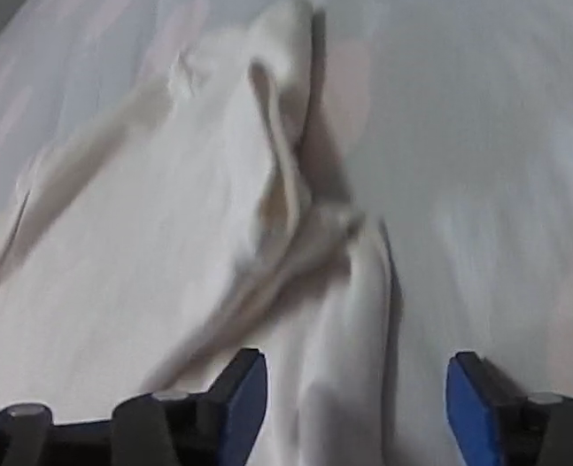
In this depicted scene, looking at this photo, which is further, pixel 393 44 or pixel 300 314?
pixel 393 44

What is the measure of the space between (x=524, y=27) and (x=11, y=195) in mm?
412

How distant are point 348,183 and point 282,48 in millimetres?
86

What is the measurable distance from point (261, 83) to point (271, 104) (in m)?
0.014

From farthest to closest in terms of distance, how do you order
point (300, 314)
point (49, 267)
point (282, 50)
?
point (49, 267) > point (282, 50) > point (300, 314)

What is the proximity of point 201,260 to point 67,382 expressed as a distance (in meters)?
0.093

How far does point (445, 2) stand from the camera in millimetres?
234

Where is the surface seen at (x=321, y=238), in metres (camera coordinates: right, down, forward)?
(0.011, 0.002, 0.206)

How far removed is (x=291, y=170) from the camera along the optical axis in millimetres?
215

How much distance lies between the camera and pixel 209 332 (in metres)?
0.218

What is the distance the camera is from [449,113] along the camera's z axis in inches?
8.05

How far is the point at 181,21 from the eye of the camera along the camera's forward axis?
1.361ft

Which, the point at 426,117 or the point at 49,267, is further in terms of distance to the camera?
the point at 49,267

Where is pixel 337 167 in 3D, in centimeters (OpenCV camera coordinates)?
(1.8, -2.3, 23.1)

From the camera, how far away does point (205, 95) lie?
1.042ft

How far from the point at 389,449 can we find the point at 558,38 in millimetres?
132

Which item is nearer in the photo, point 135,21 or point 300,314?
point 300,314

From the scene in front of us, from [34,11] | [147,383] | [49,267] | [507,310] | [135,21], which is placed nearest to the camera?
[507,310]

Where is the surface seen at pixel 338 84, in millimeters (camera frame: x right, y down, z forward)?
(20, -58, 256)

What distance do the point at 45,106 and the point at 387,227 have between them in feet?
1.420

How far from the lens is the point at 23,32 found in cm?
84.0

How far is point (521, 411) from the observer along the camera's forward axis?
9.6 centimetres

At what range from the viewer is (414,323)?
176mm
